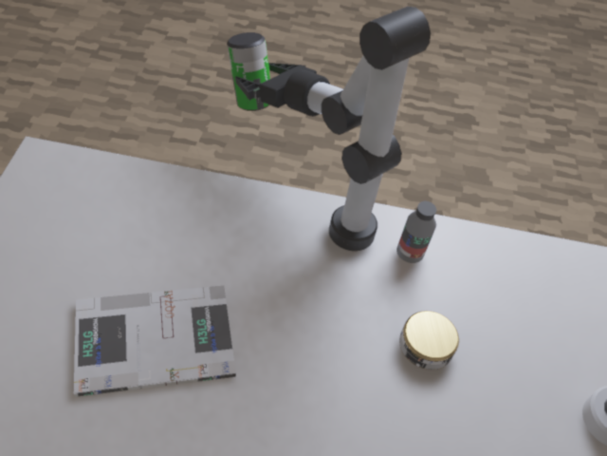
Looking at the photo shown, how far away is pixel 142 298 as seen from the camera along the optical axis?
100.1 cm

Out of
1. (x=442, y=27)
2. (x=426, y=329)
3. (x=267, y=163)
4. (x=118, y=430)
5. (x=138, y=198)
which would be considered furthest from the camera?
(x=442, y=27)

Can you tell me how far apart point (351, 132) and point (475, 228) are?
3.944 ft

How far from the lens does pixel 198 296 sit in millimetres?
1013

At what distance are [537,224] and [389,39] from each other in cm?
150.5

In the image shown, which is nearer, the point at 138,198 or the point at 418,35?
the point at 418,35

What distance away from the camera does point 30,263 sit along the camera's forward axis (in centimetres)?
103.1

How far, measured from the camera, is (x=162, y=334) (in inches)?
38.06

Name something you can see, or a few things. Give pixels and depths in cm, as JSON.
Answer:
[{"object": "bottle", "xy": [417, 233], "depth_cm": 104.9}, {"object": "can", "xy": [248, 66], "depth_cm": 112.5}, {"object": "book", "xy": [152, 340], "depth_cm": 95.9}]

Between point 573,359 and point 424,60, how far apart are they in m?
1.820

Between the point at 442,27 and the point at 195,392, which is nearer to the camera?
the point at 195,392

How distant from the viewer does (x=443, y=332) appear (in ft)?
3.247

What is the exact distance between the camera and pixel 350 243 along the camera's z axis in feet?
3.584

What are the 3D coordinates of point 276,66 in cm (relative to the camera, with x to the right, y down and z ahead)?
(-4.7, -28.1, 116.0)

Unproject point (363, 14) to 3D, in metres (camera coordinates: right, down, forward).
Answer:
(0.252, -0.891, 2.779)

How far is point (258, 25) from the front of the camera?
104.53 inches

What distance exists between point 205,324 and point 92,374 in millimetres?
172

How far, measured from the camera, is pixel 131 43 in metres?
2.499
